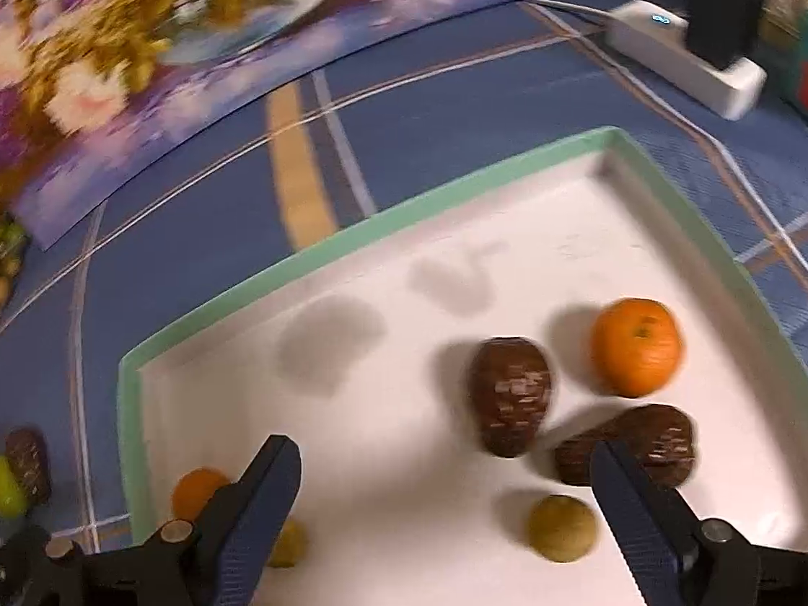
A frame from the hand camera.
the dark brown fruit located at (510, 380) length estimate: 4.5 cm
